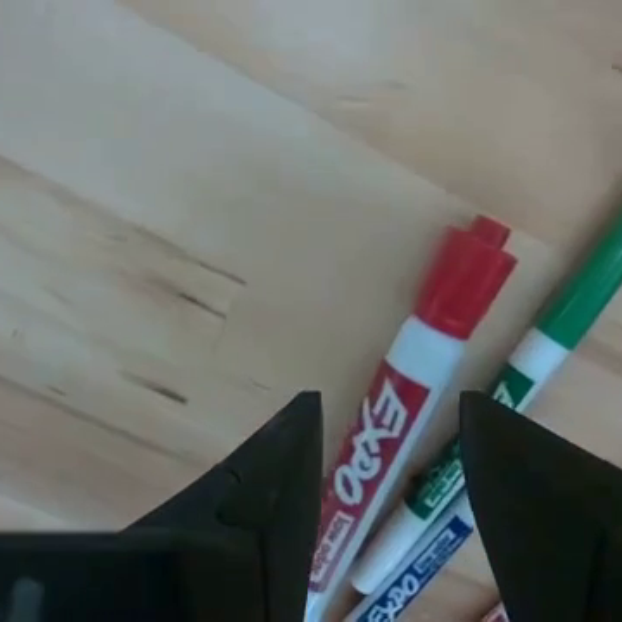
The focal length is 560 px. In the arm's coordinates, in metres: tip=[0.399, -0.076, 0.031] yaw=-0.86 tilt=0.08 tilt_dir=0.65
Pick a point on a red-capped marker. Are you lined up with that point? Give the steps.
Red-capped marker: at (413, 396)
Where the gripper would land: (376, 339)
Gap right in the image ~ 0.009 m
Gap up in the image ~ -0.010 m
Image right, in the arm's axes = (cos(yaw), sin(yaw)) = (cos(-0.86), sin(-0.86)) = (0.652, -0.758)
Image up, in the arm's axes = (-sin(yaw), cos(yaw)) = (0.758, 0.652)
Move = gap right * image right + gap up * image up = 0.009 * (0.652, -0.758) + (-0.010) * (0.758, 0.652) = (-0.002, -0.013) m
Goal = tip + move = (0.399, -0.076) + (-0.002, -0.013) = (0.397, -0.089) m
Distance to move = sqrt((-0.002)**2 + (-0.013)**2) = 0.013 m
Lined up (within 0.02 m)? 0.013 < 0.02, so yes
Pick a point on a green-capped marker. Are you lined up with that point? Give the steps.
Green-capped marker: at (579, 298)
Where the gripper would land: (376, 339)
Gap right in the image ~ 0.051 m
Gap up in the image ~ 0.013 m
Image right, in the arm's axes = (cos(yaw), sin(yaw)) = (cos(-0.86), sin(-0.86)) = (0.652, -0.758)
Image up, in the arm's axes = (-sin(yaw), cos(yaw)) = (0.758, 0.652)
Move = gap right * image right + gap up * image up = 0.051 * (0.652, -0.758) + 0.013 * (0.758, 0.652) = (0.043, -0.030) m
Goal = tip + move = (0.399, -0.076) + (0.043, -0.030) = (0.442, -0.106) m
Distance to move = sqrt(0.043**2 + (-0.030)**2) = 0.052 m
Lined up (within 0.02 m)? 0.052 >= 0.02, so no
